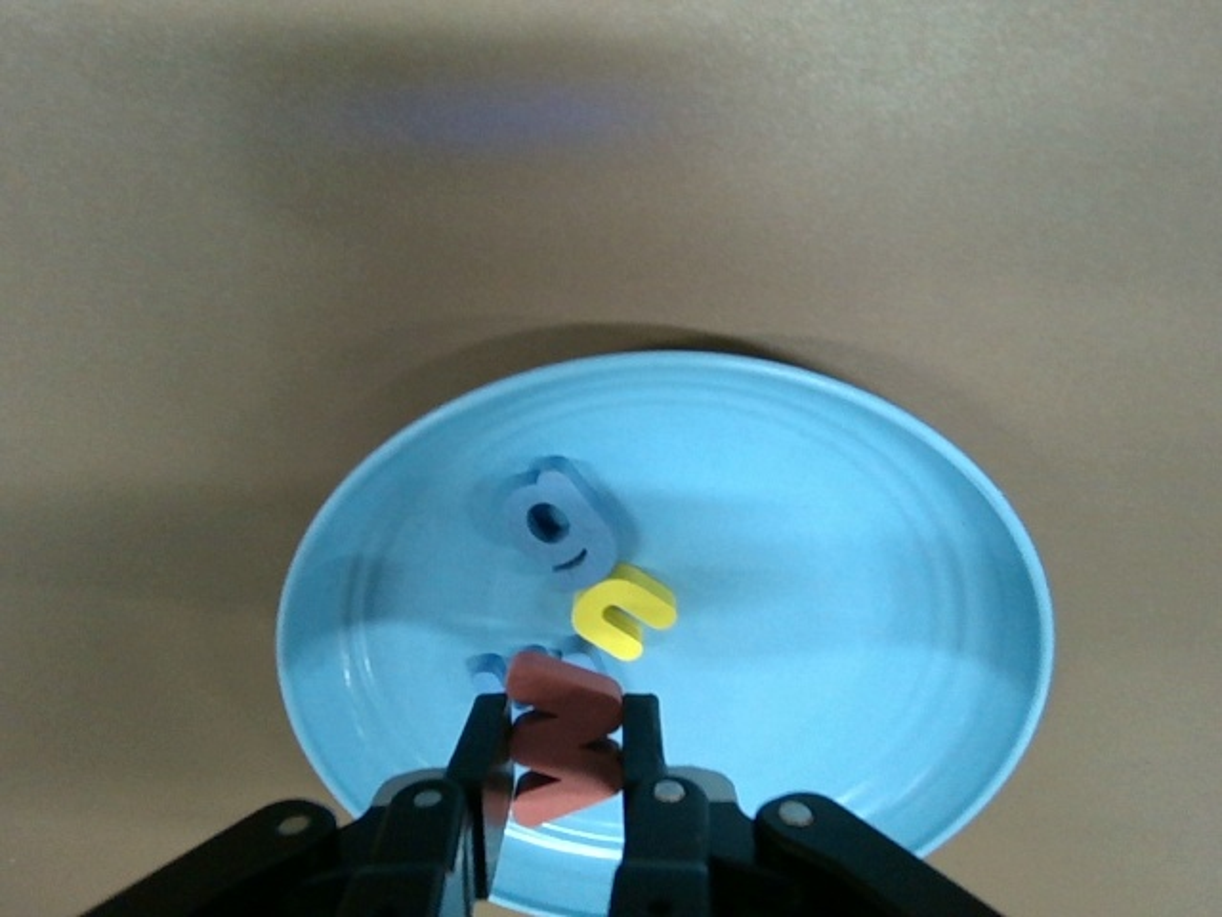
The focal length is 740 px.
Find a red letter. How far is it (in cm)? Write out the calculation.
Pixel: (562, 736)
Opposite edges: (565, 661), (565, 814)
Span in the image = 814 − 661 = 153 px
Physical span ≈ 3.1 cm
Depth = focal length × physical span / span in the image = 740 × 3.1 / 153 = 15.0 cm
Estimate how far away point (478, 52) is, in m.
0.145
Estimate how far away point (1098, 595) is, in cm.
20.1
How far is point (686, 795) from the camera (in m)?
0.116
